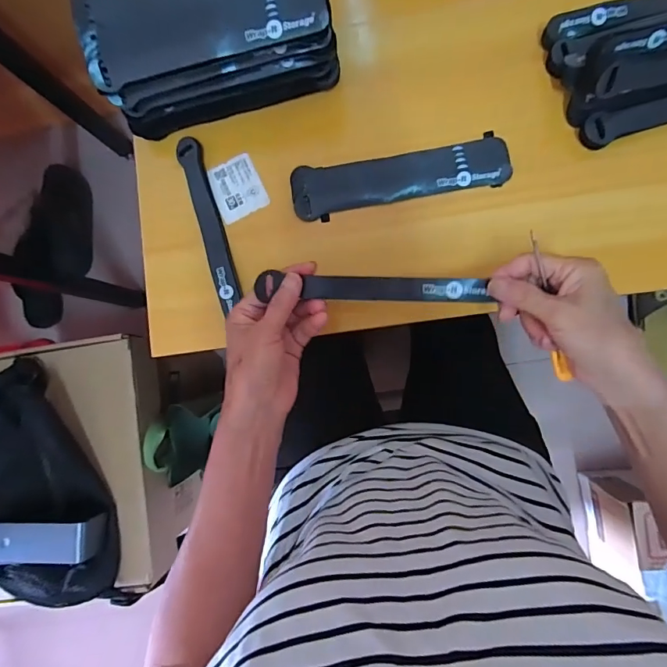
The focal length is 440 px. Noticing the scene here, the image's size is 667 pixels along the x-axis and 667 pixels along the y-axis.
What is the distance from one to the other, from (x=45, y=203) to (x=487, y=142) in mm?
1001

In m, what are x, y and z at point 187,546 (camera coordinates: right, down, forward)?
(-0.109, 0.158, 0.329)

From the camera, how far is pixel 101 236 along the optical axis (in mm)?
1001

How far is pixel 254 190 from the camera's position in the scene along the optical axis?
0.425 m

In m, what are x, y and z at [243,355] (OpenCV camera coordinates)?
(-0.068, 0.016, 0.327)

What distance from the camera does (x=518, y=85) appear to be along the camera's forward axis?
44.0 cm

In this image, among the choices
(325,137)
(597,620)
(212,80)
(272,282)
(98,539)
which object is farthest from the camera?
(98,539)

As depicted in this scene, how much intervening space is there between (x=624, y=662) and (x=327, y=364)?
39.8 centimetres

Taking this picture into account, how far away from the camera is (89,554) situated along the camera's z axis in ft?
1.742

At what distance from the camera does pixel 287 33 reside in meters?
0.345

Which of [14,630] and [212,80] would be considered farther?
[14,630]

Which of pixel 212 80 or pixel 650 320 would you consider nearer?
pixel 212 80

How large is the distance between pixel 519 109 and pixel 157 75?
342mm

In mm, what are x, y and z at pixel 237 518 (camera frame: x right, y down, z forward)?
(-72, 137, 327)

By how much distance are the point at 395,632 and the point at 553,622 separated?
68 mm

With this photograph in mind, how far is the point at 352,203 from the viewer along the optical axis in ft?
1.368

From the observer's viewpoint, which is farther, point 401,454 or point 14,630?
point 14,630

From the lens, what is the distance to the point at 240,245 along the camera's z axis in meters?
0.418

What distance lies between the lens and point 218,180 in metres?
0.428

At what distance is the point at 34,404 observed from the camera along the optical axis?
517 millimetres

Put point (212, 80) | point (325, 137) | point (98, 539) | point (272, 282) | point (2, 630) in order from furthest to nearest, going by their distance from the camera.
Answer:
point (2, 630), point (98, 539), point (325, 137), point (212, 80), point (272, 282)

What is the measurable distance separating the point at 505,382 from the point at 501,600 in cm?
38.6

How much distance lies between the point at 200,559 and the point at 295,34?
0.413 m
